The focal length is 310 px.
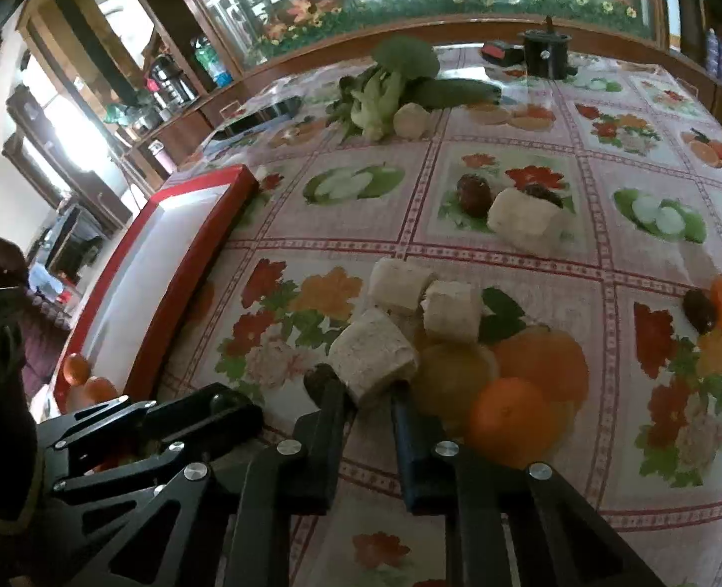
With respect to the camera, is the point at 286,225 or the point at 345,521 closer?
the point at 345,521

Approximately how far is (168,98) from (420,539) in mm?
1975

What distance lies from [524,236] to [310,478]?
0.455ft

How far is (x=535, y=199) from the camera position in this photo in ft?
0.44

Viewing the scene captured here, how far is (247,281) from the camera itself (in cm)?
20.9

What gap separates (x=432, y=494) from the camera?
6.3cm

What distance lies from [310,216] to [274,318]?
84 mm

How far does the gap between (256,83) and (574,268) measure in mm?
1465

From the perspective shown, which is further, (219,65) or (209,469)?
(219,65)

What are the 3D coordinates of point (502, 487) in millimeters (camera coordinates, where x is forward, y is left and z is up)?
(61, -36, -49)

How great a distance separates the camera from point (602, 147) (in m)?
0.17

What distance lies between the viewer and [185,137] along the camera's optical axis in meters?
1.24

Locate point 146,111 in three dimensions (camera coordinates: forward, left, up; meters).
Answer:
(1.171, 1.187, 1.032)

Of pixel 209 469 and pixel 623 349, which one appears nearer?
pixel 209 469

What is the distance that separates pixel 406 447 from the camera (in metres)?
0.08

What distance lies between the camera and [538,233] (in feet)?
0.42

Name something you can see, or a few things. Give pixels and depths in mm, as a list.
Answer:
- pale chunk (374, 359): 119 mm

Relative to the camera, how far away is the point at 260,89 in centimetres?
112.6
